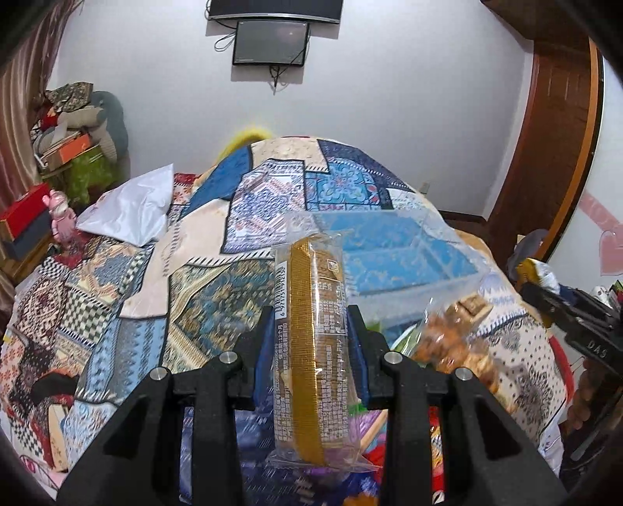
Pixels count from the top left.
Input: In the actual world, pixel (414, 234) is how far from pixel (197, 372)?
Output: Roughly 42.2 cm.
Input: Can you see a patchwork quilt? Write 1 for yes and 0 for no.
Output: 1
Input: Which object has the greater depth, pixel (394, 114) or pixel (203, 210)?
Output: Farther: pixel (394, 114)
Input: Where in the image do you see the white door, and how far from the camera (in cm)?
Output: No white door in view, so I can't say.
